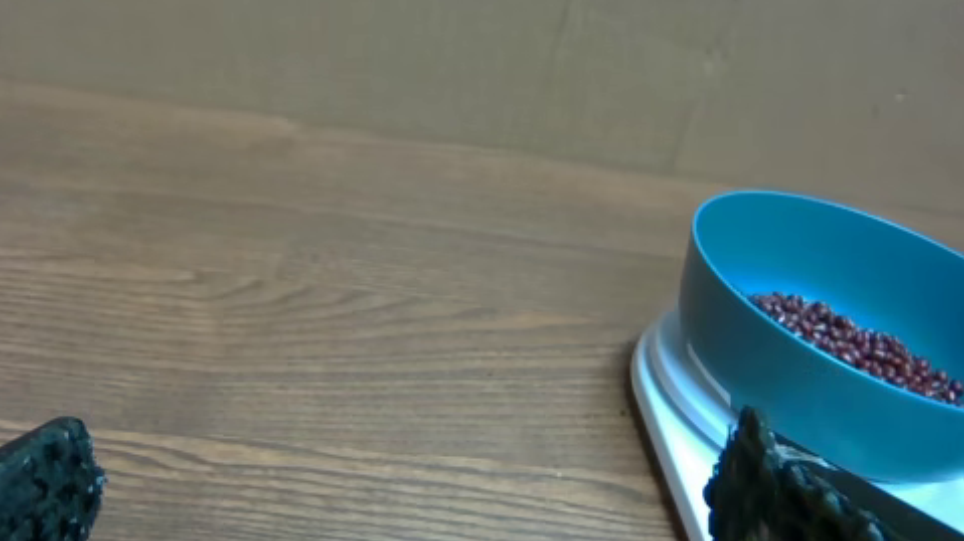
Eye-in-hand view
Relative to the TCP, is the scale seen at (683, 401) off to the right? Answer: Yes
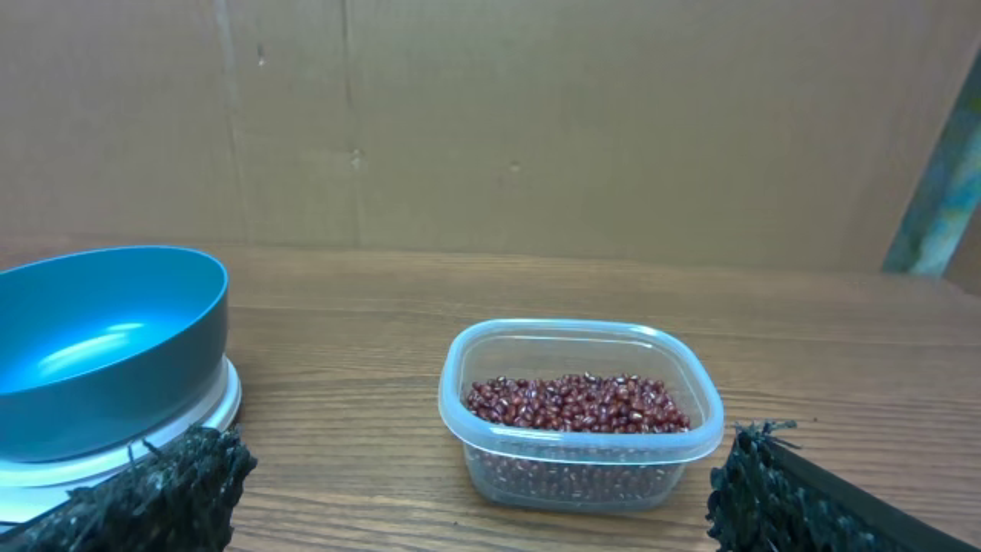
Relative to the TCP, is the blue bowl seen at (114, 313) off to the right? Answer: No
